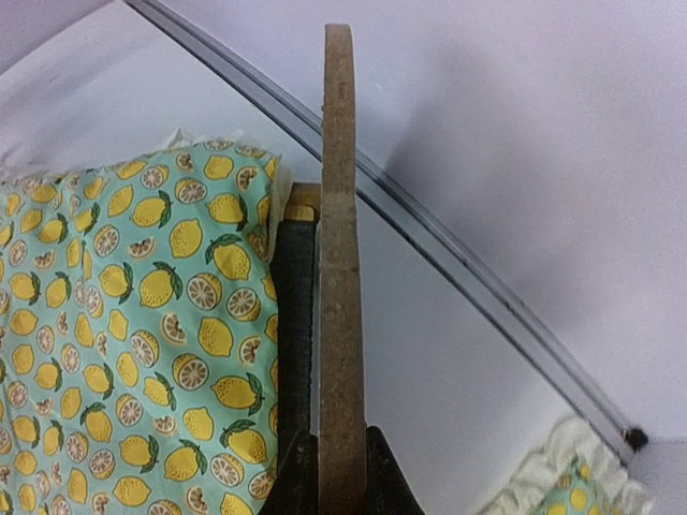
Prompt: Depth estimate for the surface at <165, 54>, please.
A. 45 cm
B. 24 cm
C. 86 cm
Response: A

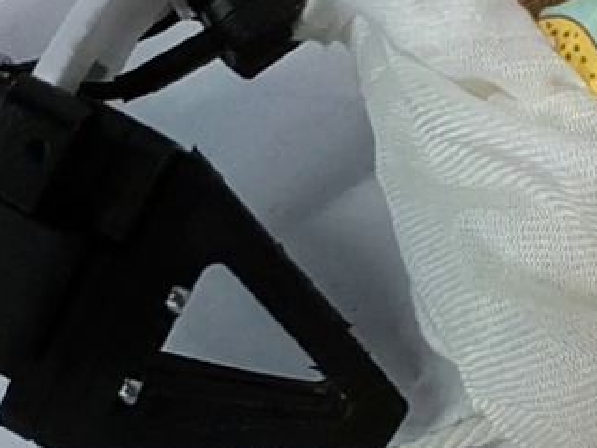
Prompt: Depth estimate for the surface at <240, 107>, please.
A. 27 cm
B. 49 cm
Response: A

